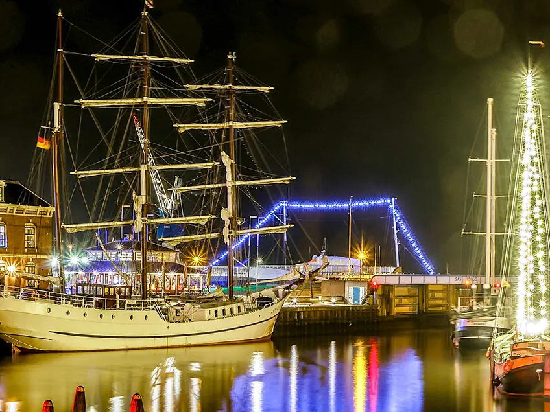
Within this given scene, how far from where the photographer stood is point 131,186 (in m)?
49.2

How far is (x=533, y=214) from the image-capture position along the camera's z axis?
38.0 m

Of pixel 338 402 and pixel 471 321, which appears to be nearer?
pixel 338 402

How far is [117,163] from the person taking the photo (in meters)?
50.5

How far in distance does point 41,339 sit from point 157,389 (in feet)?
42.7

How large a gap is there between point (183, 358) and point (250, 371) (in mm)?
5644

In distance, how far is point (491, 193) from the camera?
55.3m

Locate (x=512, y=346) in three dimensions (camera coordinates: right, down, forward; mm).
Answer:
(8767, 5194, 29054)

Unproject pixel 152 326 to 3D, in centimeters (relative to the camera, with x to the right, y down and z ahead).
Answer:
(-703, 689, 4541)

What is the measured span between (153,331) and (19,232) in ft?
54.0

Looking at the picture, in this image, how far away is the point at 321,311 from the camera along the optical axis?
62.0 metres

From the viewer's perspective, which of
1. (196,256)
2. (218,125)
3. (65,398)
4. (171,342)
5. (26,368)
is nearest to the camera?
(65,398)

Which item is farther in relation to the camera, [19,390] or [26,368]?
[26,368]

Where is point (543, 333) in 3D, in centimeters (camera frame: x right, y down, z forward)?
(1084, 517, 3165)

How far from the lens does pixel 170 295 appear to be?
55.1 metres

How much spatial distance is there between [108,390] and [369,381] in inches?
451

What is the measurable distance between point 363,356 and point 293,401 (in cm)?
1557

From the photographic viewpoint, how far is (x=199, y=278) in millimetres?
76611

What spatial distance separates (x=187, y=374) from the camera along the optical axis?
116 ft

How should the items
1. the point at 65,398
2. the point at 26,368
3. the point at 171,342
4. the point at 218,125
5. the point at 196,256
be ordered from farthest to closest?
the point at 196,256 > the point at 218,125 > the point at 171,342 > the point at 26,368 > the point at 65,398

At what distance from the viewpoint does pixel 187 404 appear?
28417 millimetres

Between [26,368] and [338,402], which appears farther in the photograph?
[26,368]

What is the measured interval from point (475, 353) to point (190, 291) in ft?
78.1
